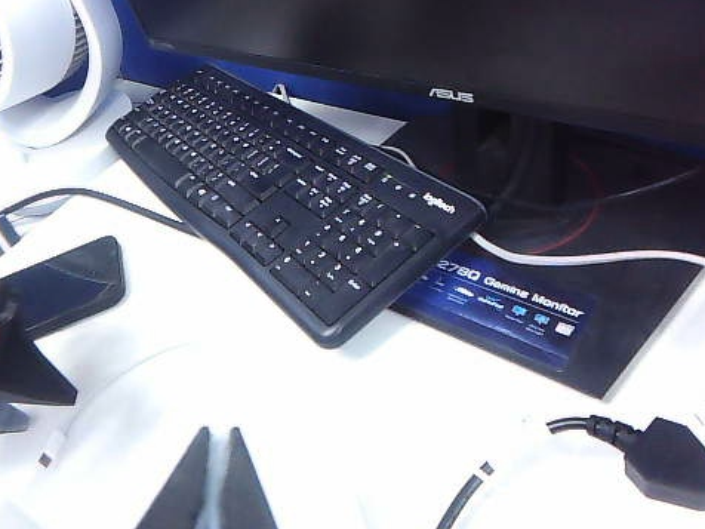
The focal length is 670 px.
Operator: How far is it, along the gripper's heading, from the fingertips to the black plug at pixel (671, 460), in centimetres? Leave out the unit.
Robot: 13.7
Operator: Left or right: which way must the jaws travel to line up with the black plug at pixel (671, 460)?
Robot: right
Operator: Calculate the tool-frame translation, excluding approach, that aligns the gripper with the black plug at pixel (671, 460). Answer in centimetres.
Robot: right 18.6 / down 19.3
